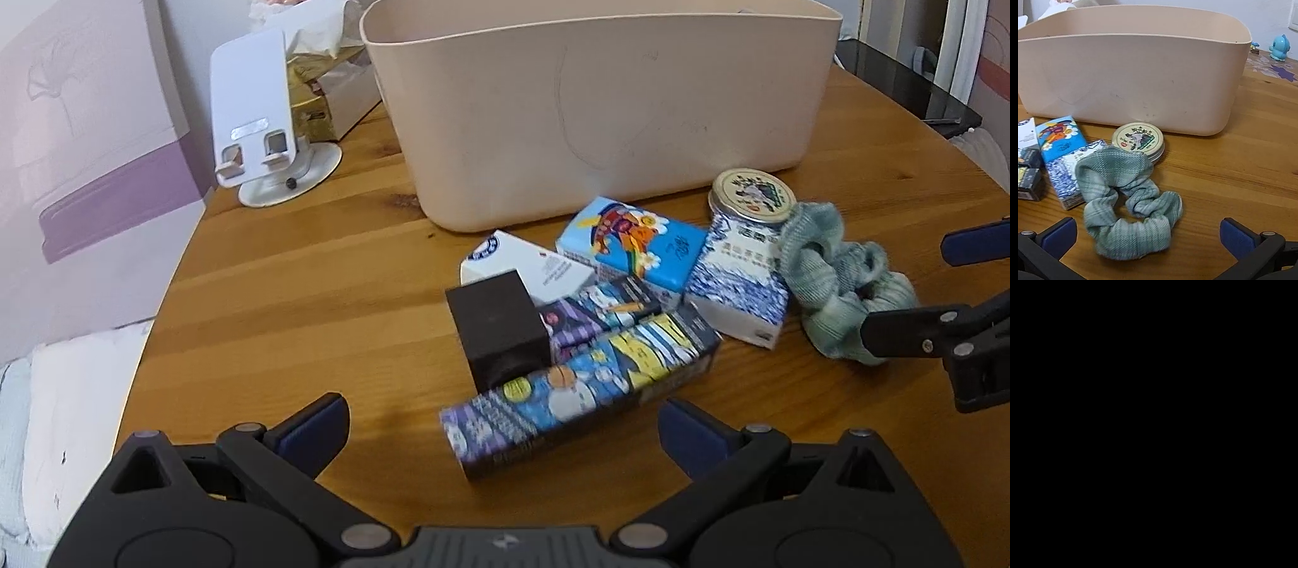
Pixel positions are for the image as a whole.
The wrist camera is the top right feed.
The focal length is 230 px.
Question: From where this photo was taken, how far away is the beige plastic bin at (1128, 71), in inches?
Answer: 8.3 in, roughly.

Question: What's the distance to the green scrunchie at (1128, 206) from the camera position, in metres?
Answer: Roughly 0.179 m from the viewpoint.

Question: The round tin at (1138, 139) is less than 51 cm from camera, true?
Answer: Yes

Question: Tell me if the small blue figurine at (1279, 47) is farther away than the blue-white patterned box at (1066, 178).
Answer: Yes

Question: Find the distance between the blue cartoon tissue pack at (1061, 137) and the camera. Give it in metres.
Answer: Somewhere near 0.229 m.

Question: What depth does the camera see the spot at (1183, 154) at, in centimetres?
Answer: 24.7 cm from the camera.

